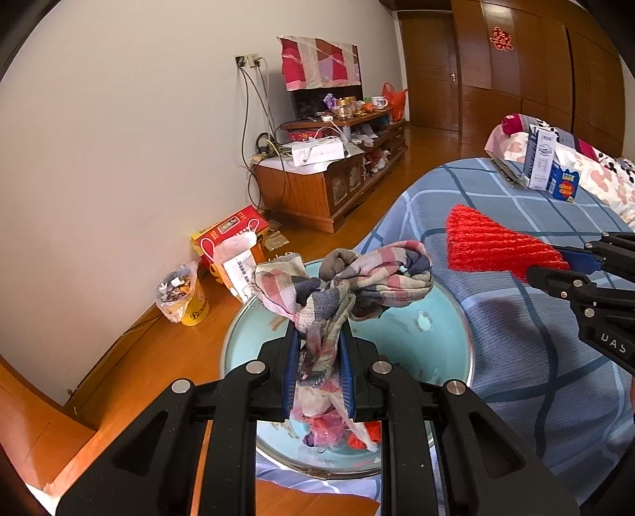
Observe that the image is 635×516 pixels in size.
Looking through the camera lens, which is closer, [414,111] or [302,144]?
[302,144]

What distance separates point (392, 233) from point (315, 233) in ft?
3.143

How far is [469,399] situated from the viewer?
0.181 feet

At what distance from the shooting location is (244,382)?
6.7cm

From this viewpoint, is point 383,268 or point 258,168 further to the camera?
point 258,168

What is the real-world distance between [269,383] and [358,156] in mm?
1472

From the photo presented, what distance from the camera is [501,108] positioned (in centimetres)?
203.1

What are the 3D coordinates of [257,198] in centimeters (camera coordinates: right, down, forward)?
(-36.9, -38.2, 143.4)

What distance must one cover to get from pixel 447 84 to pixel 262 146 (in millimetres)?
3278

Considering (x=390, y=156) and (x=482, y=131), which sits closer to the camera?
(x=390, y=156)

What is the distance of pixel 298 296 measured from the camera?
113 millimetres

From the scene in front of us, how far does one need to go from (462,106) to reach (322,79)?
8.165 ft

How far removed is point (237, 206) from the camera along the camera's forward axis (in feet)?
4.368

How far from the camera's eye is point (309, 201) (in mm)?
1275

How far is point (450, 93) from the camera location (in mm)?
2656

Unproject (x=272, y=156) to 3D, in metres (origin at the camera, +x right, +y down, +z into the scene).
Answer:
(-0.254, -0.585, 1.268)

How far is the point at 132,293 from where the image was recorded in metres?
0.919

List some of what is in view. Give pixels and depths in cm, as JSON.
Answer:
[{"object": "knotted plaid cloth", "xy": [345, 278], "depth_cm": 12.5}, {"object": "pale blue basin", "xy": [457, 314], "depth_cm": 19.3}, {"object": "yellow tub", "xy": [187, 294], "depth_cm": 89.4}, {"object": "red box", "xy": [229, 232], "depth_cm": 107.4}, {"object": "wooden cabinet", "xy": [318, 187], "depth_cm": 118.2}]
